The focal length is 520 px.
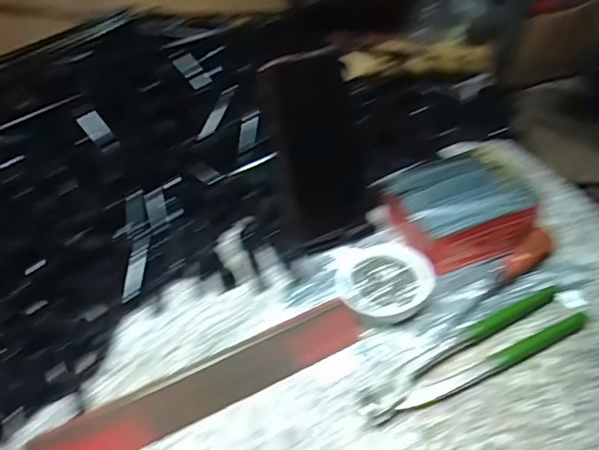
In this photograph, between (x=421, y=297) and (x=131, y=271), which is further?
(x=131, y=271)

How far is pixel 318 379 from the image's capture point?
0.407 meters

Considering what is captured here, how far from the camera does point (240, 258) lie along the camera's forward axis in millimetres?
510

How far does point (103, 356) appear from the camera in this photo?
0.445 metres

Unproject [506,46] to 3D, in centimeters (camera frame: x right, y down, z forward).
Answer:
(28.5, -24.5, 71.6)

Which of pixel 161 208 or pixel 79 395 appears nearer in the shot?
pixel 79 395

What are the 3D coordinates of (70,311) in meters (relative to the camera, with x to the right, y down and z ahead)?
(-0.201, 0.076, 0.458)

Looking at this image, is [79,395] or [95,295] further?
[95,295]

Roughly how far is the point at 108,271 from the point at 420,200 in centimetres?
29.9

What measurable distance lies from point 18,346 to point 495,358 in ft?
1.273

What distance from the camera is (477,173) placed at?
1.717 ft

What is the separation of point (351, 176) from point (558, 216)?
8.21 inches

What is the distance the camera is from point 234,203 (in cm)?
53.3

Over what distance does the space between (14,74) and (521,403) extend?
0.634 meters

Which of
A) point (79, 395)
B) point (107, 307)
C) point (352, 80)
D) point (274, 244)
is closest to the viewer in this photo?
point (79, 395)

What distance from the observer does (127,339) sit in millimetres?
457

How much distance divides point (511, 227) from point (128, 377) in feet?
1.197

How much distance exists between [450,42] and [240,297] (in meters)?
0.485

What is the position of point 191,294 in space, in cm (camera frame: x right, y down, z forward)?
(-10.1, 6.5, 49.1)

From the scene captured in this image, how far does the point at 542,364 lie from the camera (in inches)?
15.84

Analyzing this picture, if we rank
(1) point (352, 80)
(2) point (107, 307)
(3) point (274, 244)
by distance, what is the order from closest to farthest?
(2) point (107, 307), (3) point (274, 244), (1) point (352, 80)

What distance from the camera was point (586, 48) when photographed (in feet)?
2.495

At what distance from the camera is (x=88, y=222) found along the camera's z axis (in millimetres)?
501
